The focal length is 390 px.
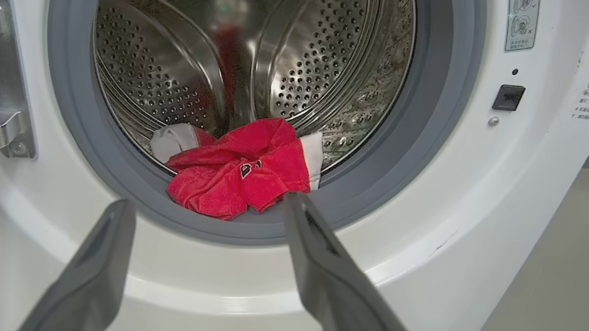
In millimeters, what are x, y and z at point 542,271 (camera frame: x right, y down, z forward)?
(519, 223, 926)

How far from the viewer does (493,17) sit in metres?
0.314

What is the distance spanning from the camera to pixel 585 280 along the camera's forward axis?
927mm

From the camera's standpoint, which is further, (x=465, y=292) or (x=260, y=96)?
(x=260, y=96)

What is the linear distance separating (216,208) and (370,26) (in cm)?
43.4

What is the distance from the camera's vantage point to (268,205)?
1.313 feet

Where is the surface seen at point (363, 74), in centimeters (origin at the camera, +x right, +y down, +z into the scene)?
(11.3, -15.1, 66.2)

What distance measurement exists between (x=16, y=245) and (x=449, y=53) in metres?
0.389

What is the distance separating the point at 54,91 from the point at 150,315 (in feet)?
0.778

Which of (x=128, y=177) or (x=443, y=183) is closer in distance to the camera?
(x=128, y=177)

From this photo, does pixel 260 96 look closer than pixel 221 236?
No

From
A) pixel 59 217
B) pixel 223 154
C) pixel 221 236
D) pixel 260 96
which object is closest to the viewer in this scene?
pixel 59 217

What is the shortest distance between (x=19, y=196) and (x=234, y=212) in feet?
0.629

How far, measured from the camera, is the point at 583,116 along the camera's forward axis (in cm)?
36.0

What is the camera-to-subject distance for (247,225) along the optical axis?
1.207ft

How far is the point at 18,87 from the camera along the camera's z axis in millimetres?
242

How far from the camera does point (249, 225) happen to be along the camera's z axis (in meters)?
0.368

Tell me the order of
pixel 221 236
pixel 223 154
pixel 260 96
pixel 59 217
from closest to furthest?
pixel 59 217 → pixel 221 236 → pixel 223 154 → pixel 260 96

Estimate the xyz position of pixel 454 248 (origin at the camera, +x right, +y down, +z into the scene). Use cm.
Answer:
(15.1, 8.0, 41.1)

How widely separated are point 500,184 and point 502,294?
0.152 meters

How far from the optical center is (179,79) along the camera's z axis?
62.4 cm

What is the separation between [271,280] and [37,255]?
225mm

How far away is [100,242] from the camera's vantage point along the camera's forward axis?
0.079 m
